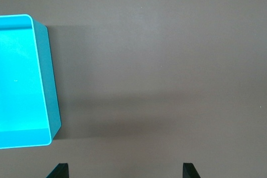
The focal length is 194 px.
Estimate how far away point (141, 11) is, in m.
0.531
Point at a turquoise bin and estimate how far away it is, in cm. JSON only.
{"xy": [47, 86], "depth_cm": 50.0}
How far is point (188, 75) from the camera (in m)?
0.573
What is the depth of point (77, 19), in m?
0.529
